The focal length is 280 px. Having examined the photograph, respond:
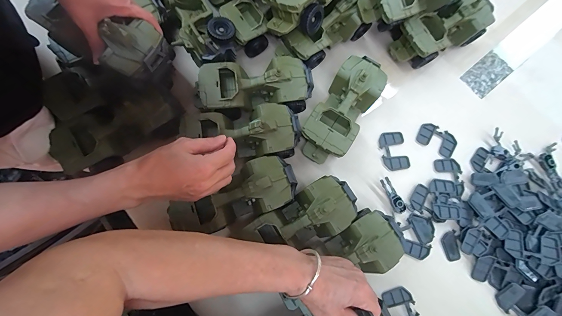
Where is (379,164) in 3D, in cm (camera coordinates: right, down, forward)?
(17.4, 1.1, 49.7)

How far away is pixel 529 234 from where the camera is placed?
0.457 m

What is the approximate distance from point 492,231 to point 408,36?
354mm

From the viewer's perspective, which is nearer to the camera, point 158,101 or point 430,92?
point 158,101

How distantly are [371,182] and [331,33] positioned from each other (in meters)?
0.282

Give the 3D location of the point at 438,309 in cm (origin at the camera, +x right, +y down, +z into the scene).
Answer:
(24.9, 24.0, 45.1)

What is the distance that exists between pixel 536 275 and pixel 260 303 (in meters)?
0.431

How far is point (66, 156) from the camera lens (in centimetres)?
39.7

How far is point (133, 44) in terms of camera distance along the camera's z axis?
35.7 centimetres

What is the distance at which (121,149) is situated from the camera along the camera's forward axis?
1.377ft

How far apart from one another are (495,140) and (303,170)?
1.160 ft

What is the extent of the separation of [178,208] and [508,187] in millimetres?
537

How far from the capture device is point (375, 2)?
45.6 centimetres

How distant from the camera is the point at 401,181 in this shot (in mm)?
491

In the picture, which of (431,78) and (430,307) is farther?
(431,78)

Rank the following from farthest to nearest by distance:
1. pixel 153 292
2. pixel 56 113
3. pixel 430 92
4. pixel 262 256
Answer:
pixel 430 92
pixel 56 113
pixel 262 256
pixel 153 292

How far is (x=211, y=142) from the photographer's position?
34.9cm

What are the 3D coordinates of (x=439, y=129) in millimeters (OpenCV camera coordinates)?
(289, -53, 520)

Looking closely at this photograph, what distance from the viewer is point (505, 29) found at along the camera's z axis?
0.588m

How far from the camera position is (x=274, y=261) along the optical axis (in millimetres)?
305

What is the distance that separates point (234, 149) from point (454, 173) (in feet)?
1.299

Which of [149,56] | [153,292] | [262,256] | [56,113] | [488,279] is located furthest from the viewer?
[488,279]
